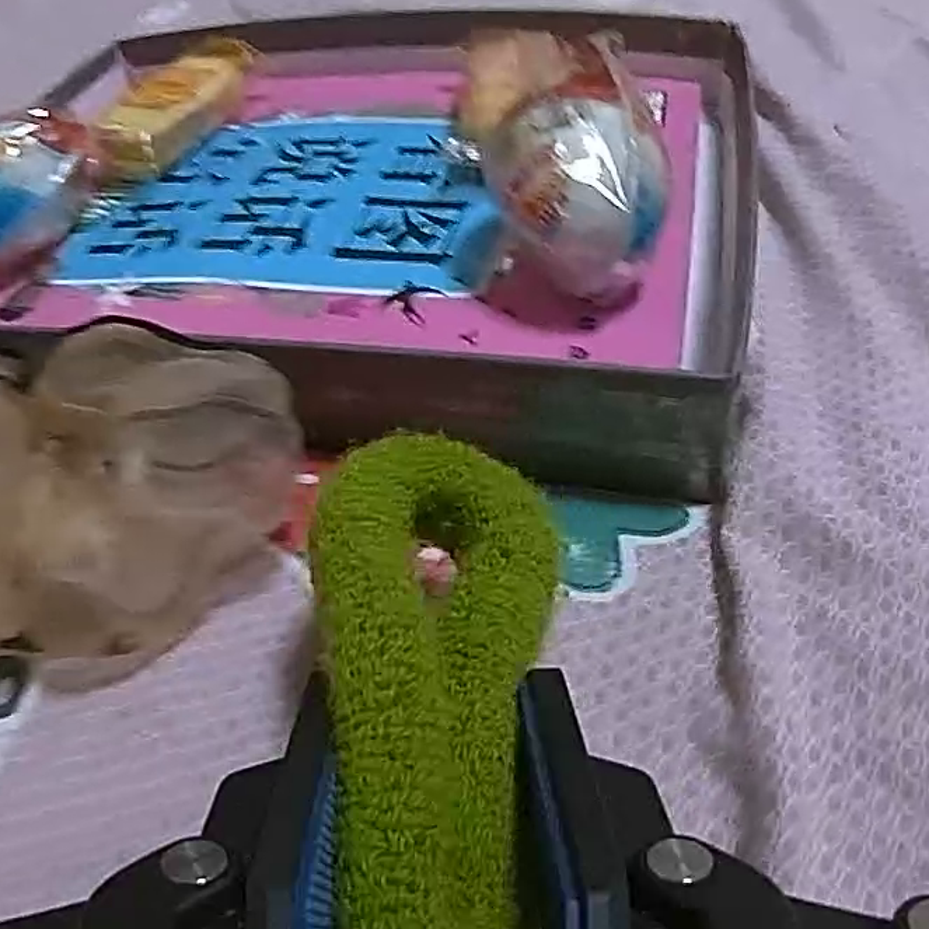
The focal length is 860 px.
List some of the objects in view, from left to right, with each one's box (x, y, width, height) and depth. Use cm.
yellow snack packet: [92, 38, 166, 147], 31.9 cm
wrapped round candy: [458, 32, 213, 271], 20.7 cm

